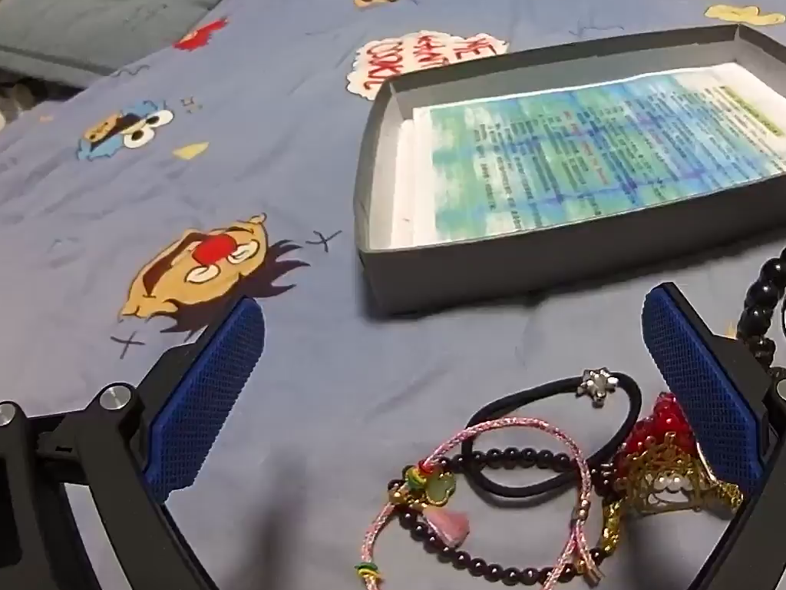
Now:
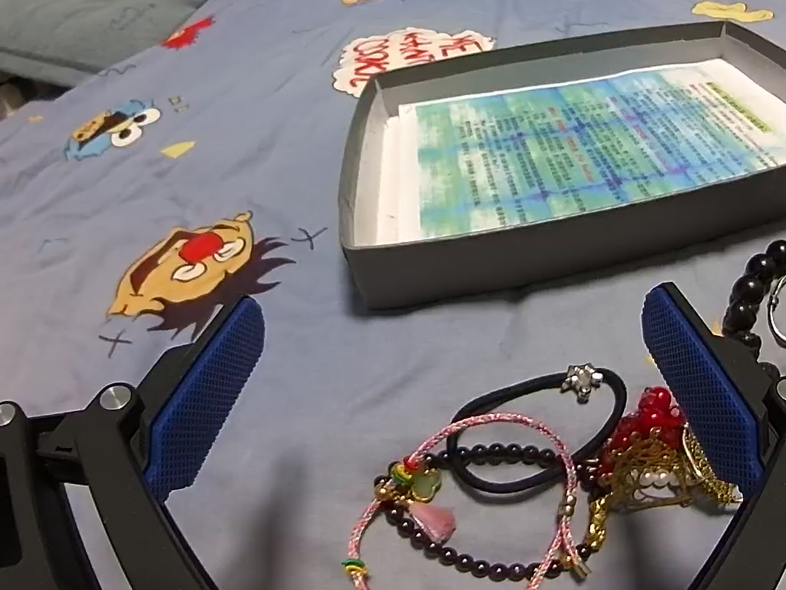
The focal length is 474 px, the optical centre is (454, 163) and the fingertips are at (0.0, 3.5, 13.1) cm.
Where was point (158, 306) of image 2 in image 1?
[171, 307]
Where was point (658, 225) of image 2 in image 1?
[673, 229]
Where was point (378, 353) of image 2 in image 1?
[393, 357]
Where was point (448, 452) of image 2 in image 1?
[462, 456]
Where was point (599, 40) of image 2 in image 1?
[613, 43]
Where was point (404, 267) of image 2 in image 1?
[419, 271]
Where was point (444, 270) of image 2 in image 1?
[459, 274]
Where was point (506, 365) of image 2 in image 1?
[521, 369]
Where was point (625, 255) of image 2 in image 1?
[640, 259]
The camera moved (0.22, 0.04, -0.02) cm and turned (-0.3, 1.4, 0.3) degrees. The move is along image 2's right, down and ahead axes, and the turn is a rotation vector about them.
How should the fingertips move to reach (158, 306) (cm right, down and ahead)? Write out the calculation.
Match in image 1: (171, 307)
Lens distortion: too large to triangulate
Depth by eye ~ 19.2 cm
Right of the camera ~ -14.5 cm
Down from the camera ~ 7.0 cm
From the fingertips = (right, down, depth) - fingertips = (-14.5, 7.0, 19.2) - (0.0, 3.5, 13.1) = (-14.5, 3.5, 6.1) cm
Between the fingers? no
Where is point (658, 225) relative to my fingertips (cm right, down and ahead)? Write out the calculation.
Match in image 1: (673, 229)
Lens distortion: too large to triangulate
Depth by eye ~ 18.1 cm
Right of the camera ~ 8.4 cm
Down from the camera ~ 2.6 cm
From the fingertips = (right, down, depth) - fingertips = (8.4, 2.6, 18.1) - (0.0, 3.5, 13.1) = (8.4, -0.9, 5.0) cm
Between the fingers? no
